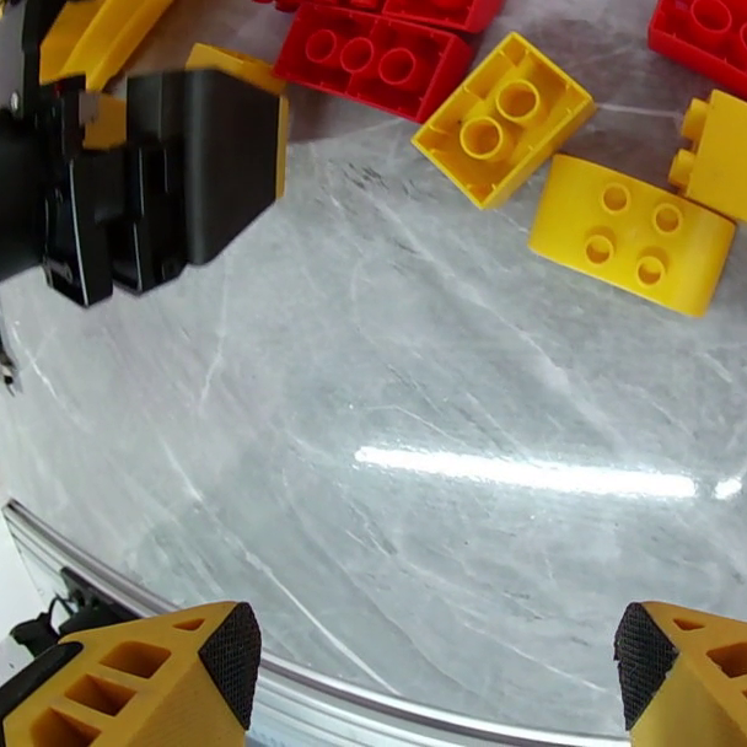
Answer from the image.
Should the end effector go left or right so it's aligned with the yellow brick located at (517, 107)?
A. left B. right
B

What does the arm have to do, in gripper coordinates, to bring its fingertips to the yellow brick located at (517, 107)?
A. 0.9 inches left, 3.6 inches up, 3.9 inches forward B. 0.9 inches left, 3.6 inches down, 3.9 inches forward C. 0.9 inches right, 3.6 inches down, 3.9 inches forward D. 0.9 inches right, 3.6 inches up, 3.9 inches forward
D

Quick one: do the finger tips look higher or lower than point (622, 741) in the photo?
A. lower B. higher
B

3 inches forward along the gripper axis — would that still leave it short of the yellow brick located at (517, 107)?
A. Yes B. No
A

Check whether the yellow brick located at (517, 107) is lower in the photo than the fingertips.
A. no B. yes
A

